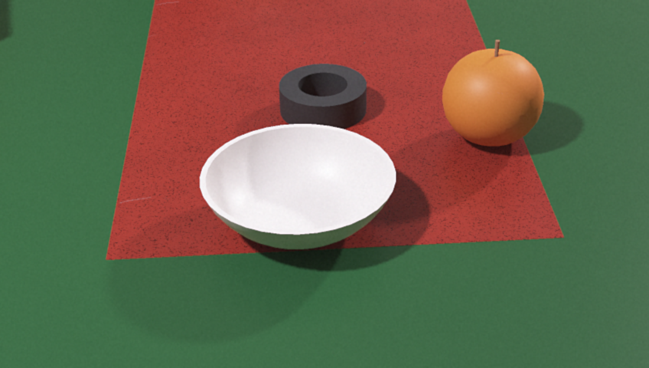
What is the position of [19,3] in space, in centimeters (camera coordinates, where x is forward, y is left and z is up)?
(81.7, 24.4, 14.4)

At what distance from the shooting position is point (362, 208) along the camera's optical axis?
0.563 metres

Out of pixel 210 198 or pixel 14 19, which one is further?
pixel 14 19

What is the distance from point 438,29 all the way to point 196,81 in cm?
19.0

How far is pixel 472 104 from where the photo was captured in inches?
23.57

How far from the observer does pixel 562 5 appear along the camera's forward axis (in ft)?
2.614

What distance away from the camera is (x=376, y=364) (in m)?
0.477

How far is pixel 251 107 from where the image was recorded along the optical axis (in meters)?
0.674

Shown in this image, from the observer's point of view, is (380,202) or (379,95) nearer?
(380,202)

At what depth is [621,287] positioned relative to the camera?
1.703 ft

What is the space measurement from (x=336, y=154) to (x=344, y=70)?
0.101m

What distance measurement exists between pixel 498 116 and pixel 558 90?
109 millimetres

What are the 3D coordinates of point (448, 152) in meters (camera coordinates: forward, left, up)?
(0.625, -0.076, 0.019)

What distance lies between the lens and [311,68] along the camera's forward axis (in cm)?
67.7

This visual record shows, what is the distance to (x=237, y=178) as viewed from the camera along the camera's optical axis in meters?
0.581

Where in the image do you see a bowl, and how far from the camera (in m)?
(298, 185), 0.592 m

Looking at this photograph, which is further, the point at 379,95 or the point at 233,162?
the point at 379,95

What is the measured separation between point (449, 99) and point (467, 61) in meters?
0.025
